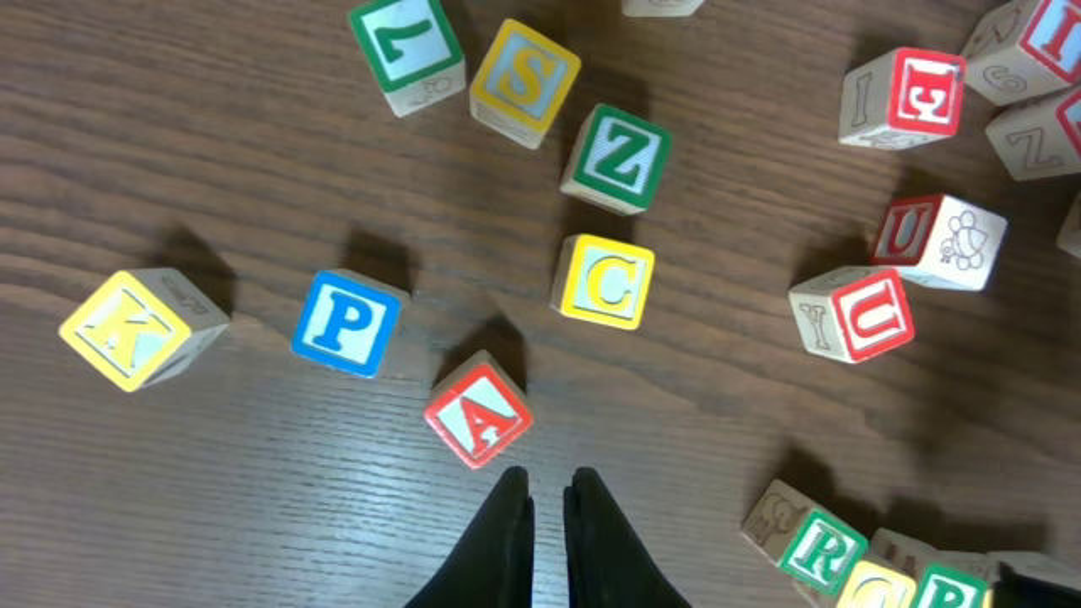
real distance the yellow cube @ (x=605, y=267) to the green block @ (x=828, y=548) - 143 mm.
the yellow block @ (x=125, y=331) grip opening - 31 mm.
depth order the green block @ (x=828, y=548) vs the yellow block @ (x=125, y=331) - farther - The green block.
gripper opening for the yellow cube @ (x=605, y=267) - 33 mm.
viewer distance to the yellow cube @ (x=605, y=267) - 198 mm.
